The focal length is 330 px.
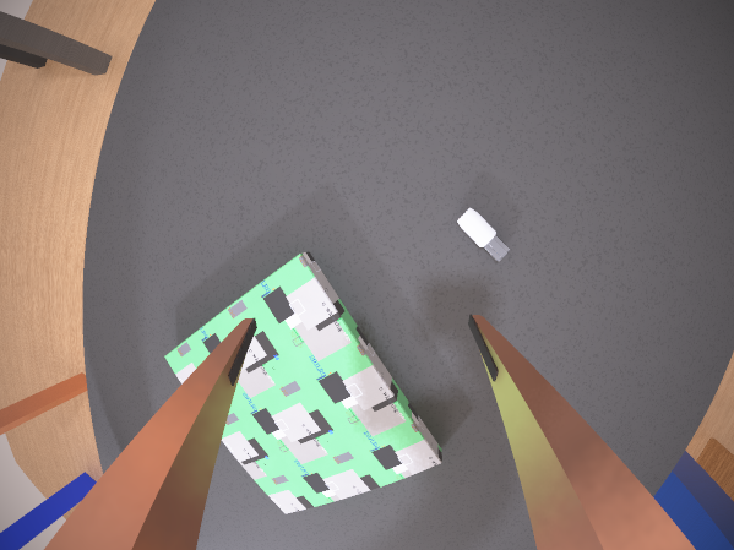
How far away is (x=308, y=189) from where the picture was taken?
0.24m

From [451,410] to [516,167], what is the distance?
0.631 ft

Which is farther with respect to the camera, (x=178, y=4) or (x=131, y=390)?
(x=131, y=390)

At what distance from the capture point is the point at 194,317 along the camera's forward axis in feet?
0.90

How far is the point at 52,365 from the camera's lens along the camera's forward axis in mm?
1638

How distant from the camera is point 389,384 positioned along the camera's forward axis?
0.23 metres

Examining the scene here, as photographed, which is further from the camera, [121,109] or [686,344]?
[121,109]

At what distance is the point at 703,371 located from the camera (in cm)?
20.0

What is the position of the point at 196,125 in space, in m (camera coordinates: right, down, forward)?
(-0.151, -0.133, 0.250)

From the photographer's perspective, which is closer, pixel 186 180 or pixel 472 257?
pixel 472 257

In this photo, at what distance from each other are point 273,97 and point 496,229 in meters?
0.20

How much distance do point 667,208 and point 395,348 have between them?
25.8 cm

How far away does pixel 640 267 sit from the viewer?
0.20 meters

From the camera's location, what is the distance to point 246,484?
295mm

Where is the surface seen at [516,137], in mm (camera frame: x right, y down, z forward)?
(108, -99, 211)

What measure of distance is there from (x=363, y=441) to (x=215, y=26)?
39.6cm

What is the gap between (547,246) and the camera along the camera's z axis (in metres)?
0.22
